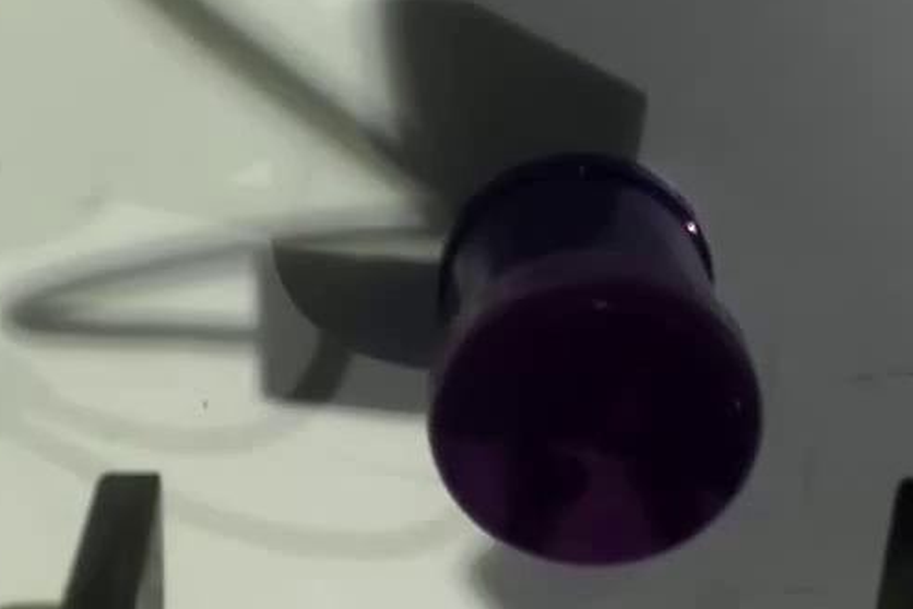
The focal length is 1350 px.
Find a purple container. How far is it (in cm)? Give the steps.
Pixel: (591, 368)
Opposite edges: (436, 359), (747, 359)
Size in the image = 747 - 436 = 311 px
True size ~ 4.1 cm
Distance = focal length * true size / size in the image = 1350 * 4.1 / 311 = 17.8 cm
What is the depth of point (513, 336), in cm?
18.1
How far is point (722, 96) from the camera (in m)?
0.219
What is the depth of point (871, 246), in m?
0.225
